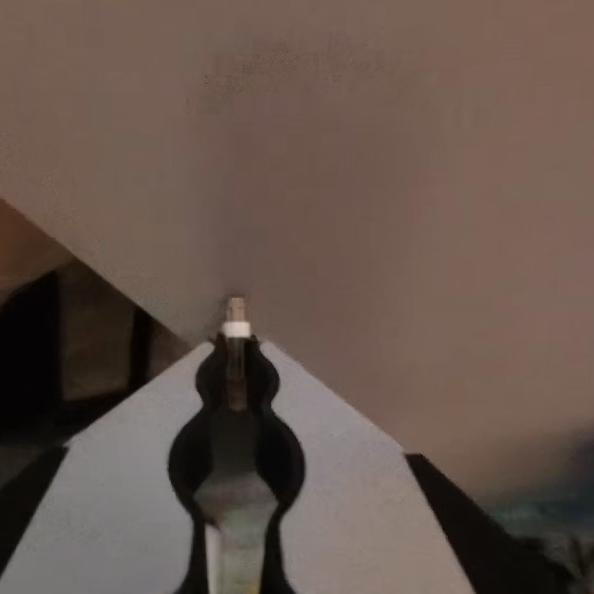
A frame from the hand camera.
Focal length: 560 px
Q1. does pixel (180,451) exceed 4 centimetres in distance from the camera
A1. yes

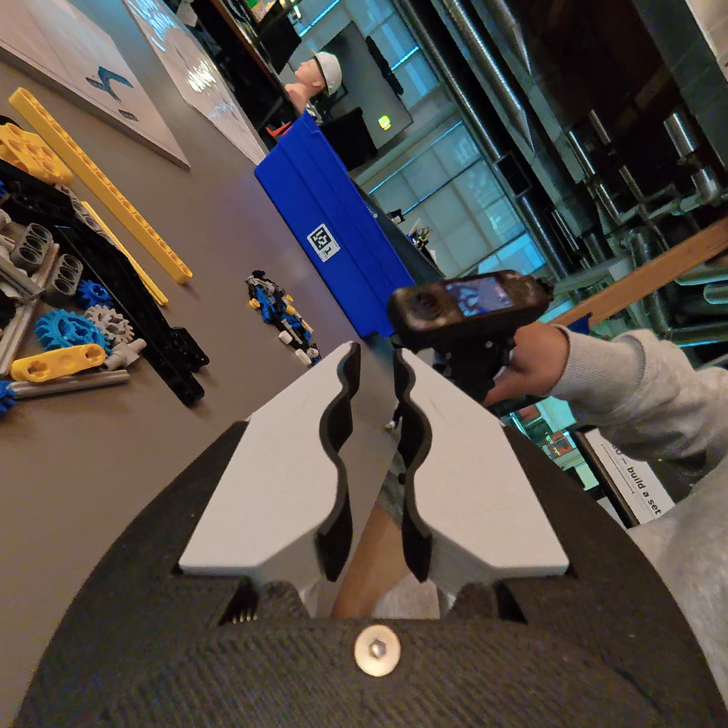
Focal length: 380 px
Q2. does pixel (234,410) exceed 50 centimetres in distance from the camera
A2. no

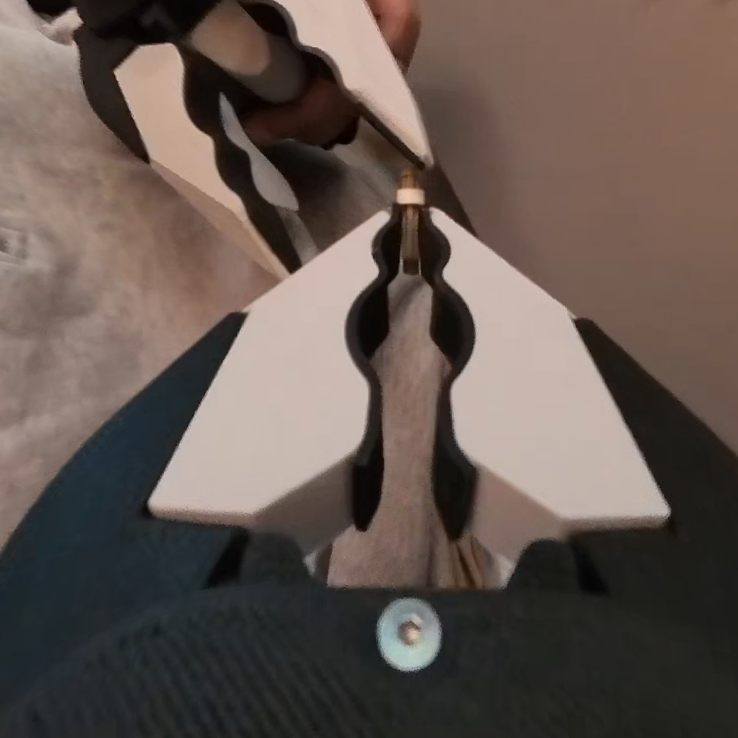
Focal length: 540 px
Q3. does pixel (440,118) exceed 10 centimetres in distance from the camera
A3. yes

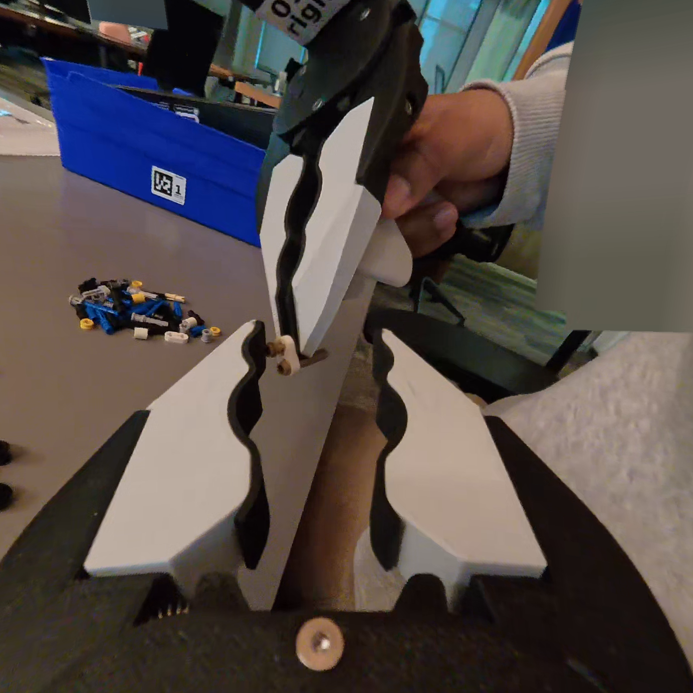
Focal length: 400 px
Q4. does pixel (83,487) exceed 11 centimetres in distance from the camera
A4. no

